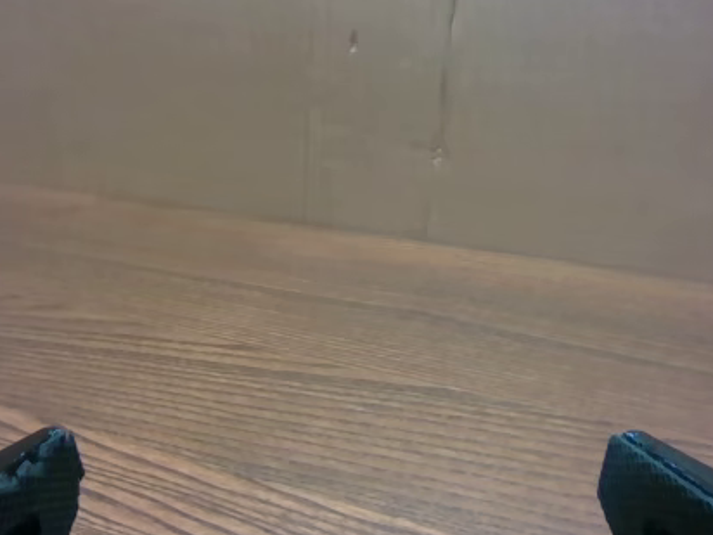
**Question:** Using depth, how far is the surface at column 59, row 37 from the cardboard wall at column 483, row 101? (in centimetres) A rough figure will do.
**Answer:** 51

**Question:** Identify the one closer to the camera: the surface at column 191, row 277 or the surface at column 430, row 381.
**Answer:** surface at column 430, row 381

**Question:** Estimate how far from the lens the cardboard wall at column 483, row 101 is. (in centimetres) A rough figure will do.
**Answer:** 57

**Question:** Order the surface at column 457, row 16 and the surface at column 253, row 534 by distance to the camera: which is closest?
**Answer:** surface at column 253, row 534

